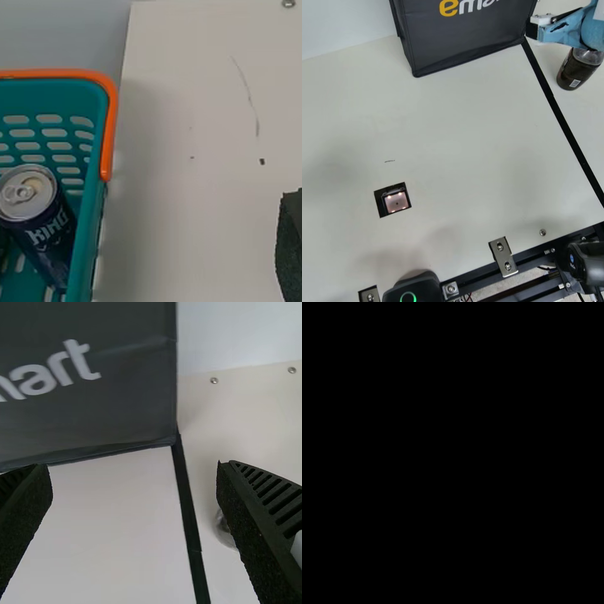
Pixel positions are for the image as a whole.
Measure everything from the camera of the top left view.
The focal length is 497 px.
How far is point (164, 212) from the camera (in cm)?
39.2
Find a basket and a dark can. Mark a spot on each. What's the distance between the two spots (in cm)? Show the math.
Basket: pixel (93, 244), depth ≈ 34.1 cm
Dark can: pixel (42, 224), depth ≈ 39.6 cm
Offset in the image plane ≈ 4.9 cm
Depth offset = 39.6 - 34.1 = 5.5 cm
Total distance = √(offset in the image plane² + depth offset²) = √(4.9² + 5.5²) = 7.4 cm
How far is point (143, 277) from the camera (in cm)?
36.2
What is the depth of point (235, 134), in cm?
42.8
